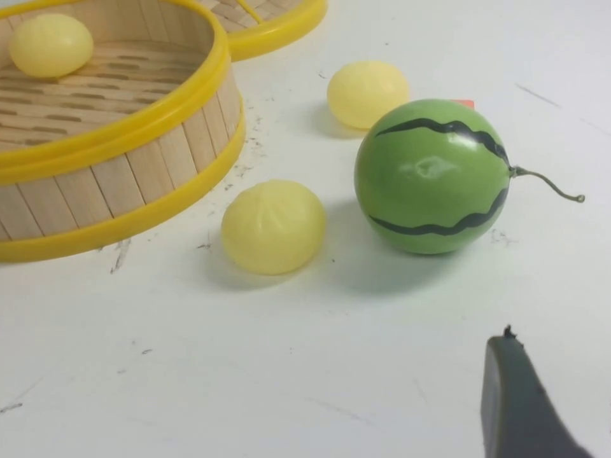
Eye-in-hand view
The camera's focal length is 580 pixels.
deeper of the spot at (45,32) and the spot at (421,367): spot at (45,32)
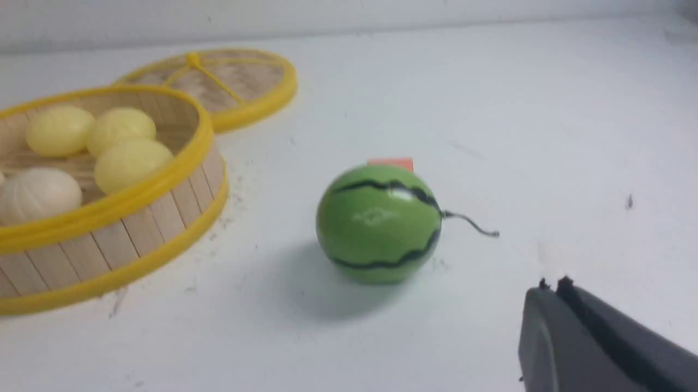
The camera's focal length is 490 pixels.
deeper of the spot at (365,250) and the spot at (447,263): spot at (447,263)
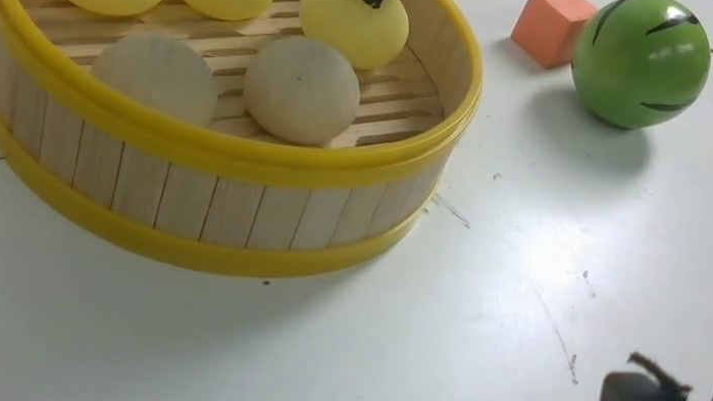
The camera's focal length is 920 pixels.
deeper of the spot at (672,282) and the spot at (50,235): spot at (672,282)
